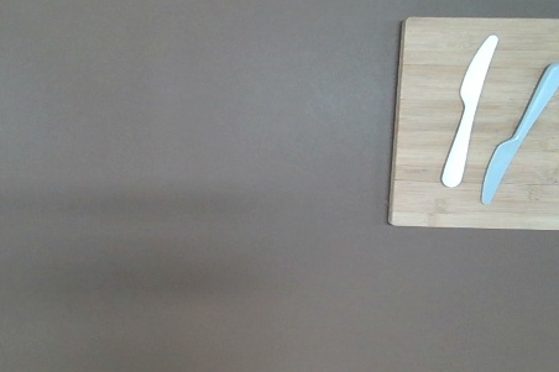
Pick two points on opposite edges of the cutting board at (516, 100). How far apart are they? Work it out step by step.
True size: about 23.7 cm
Endpoints: (515, 228), (518, 19)
Size in the image = sqrt((518 - 515)^2 + (228 - 19)^2) = 209 px
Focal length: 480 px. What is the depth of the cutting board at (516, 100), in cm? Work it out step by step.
Depth = focal length * true size / size in the image = 480 * 23.7 / 209 = 54.4 cm
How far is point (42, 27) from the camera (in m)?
0.558
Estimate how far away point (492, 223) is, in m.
0.570
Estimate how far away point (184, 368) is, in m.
0.627
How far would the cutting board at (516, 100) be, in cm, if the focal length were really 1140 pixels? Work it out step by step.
Depth = focal length * true size / size in the image = 1140 * 23.7 / 209 = 129.3 cm
